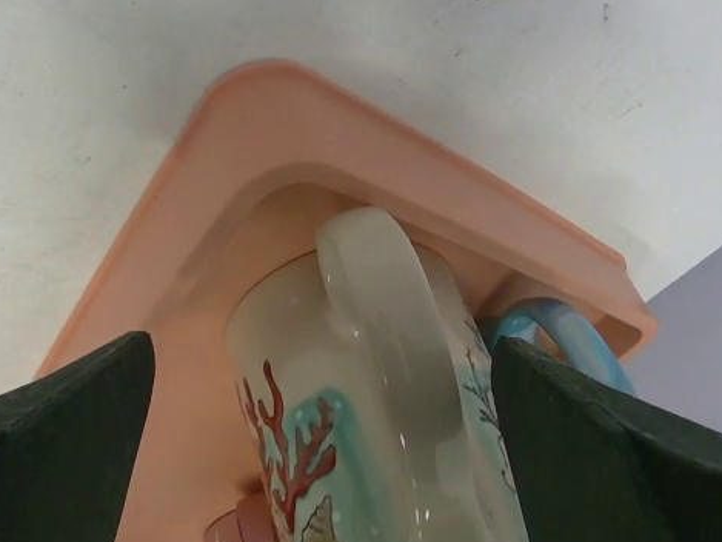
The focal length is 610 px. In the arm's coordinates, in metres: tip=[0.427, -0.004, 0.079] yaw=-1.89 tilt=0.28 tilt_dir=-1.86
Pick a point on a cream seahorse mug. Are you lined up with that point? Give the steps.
Cream seahorse mug: pixel (311, 337)
Where the gripper would land: (274, 196)
Error right in the picture ~ 0.002 m
Error up in the picture ~ -0.029 m
Picture right, in the arm's axes = (cos(yaw), sin(yaw)) = (cos(-1.89), sin(-1.89)) = (-0.314, -0.949)
Picture up, in the arm's axes = (-sin(yaw), cos(yaw)) = (0.949, -0.314)
Move = error right * picture right + error up * picture up = 0.002 * (-0.314, -0.949) + (-0.029) * (0.949, -0.314) = (-0.028, 0.007) m
New position = tip + move = (0.427, -0.004) + (-0.028, 0.007) = (0.399, 0.003) m
Distance to move = sqrt((-0.028)**2 + 0.007**2) = 0.029 m
Lined up (within 0.02 m)? 0.029 >= 0.02, so no
